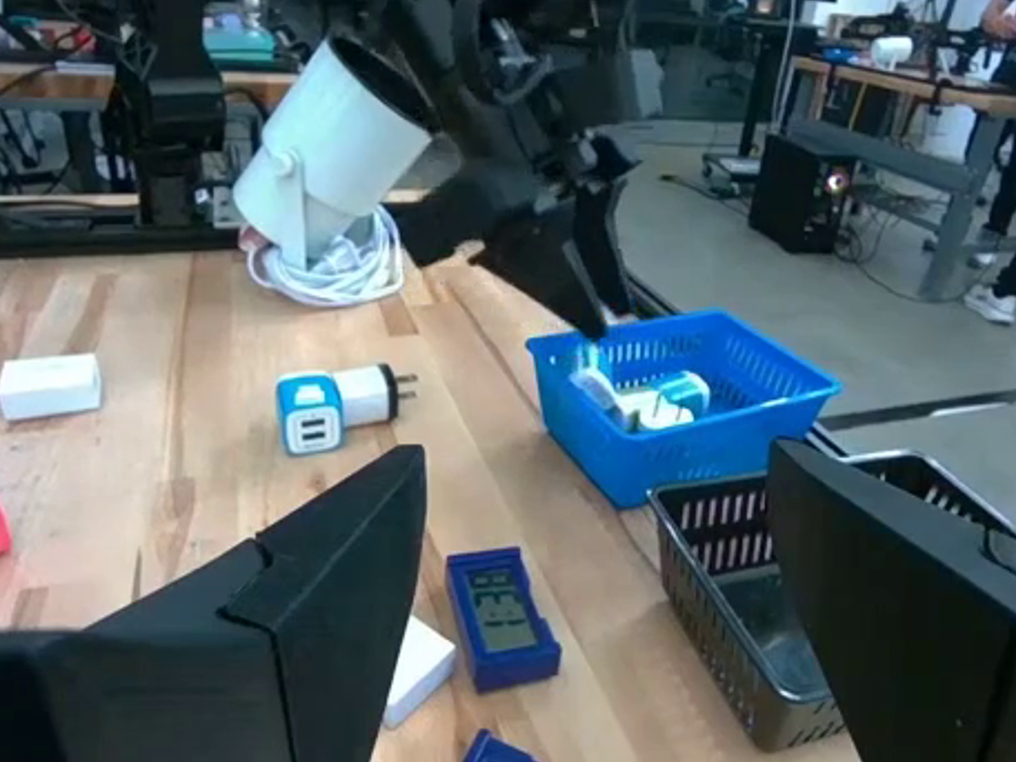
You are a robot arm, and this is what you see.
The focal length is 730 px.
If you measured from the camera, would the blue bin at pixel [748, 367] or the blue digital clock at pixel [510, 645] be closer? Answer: The blue digital clock.
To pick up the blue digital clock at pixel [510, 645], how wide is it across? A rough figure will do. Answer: 35 mm.
